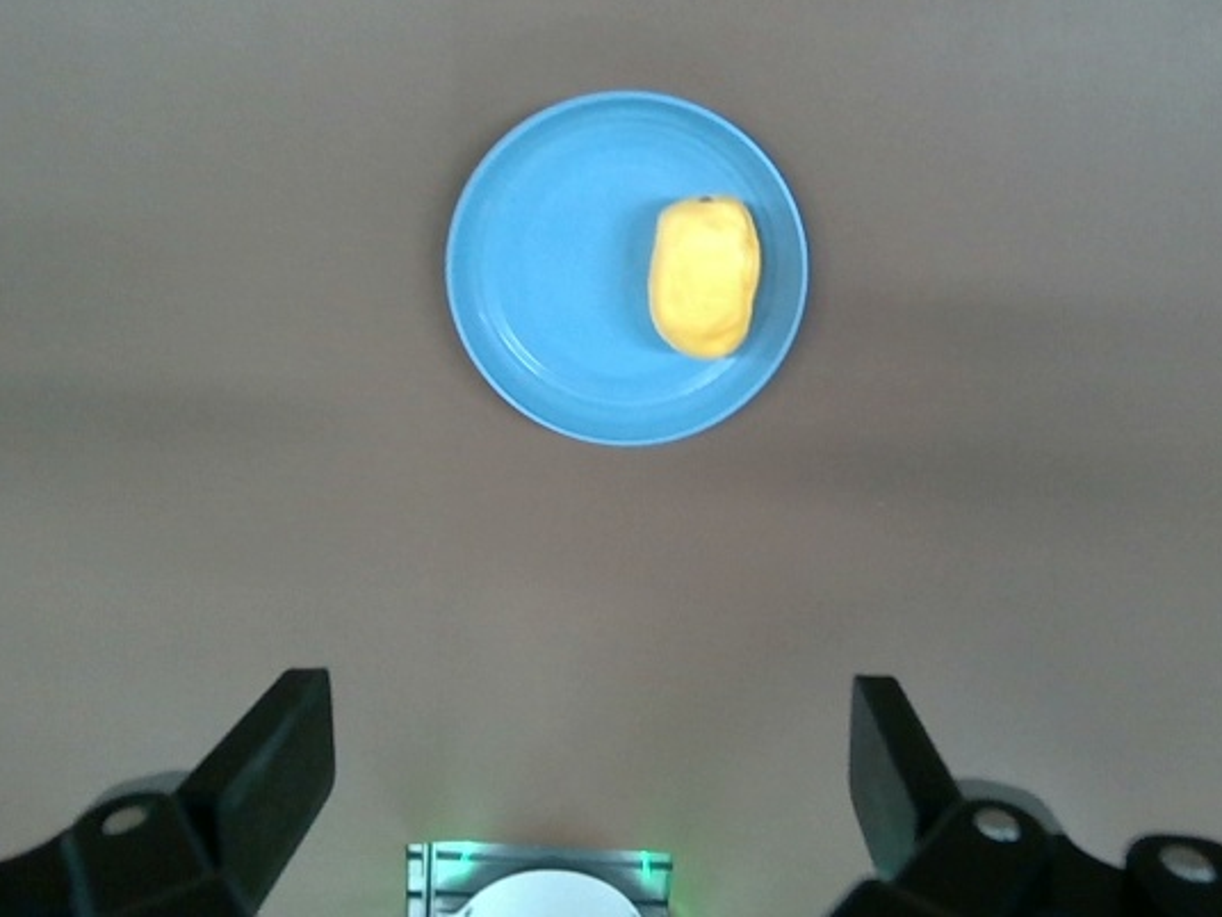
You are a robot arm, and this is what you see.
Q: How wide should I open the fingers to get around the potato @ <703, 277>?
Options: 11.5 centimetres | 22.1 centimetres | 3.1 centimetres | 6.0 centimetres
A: 6.0 centimetres
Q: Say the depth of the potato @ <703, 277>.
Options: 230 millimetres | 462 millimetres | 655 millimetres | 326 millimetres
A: 462 millimetres
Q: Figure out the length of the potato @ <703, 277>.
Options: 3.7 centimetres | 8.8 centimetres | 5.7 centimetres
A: 8.8 centimetres
